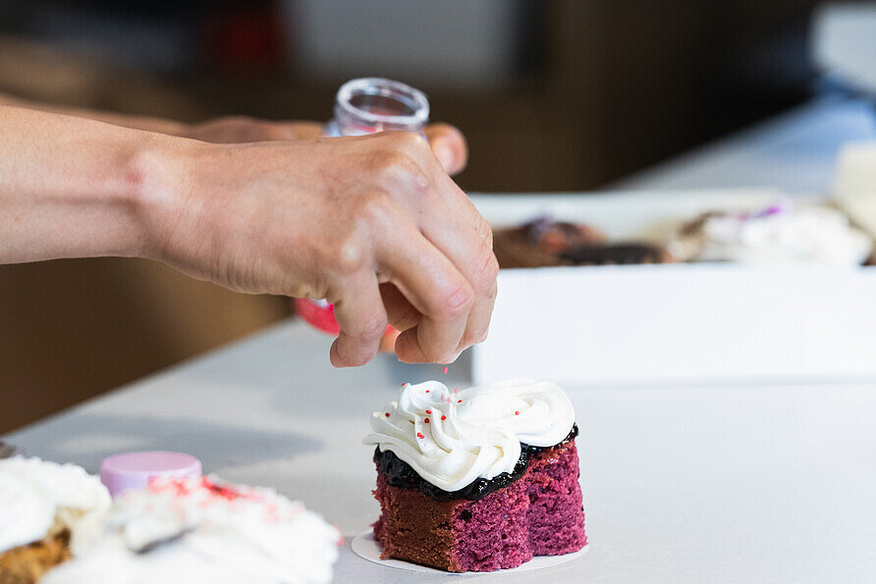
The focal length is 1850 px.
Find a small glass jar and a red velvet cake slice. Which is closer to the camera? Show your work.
Small glass jar: at (366, 119), depth: about 72.2 cm
Red velvet cake slice: at (476, 475), depth: about 56.9 cm
Depths: 56.9 < 72.2
Closer: red velvet cake slice
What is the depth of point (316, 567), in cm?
48.5
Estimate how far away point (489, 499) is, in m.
0.573
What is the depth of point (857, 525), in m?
0.619
